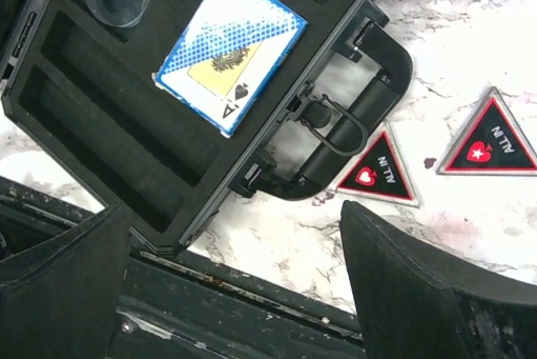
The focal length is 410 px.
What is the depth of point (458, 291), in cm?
6.9
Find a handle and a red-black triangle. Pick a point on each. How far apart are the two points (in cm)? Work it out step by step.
Handle: pixel (366, 114), depth ~ 28.8 cm
Red-black triangle: pixel (492, 145), depth ~ 28.4 cm
Gap across the image ~ 9.0 cm
Depth gap = 28.8 - 28.4 = 0.4 cm
Distance = sqrt(gap across the image**2 + depth gap**2) = sqrt(9.0**2 + 0.4**2) = 9.0 cm
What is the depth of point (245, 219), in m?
0.360
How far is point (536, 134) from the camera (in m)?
0.277
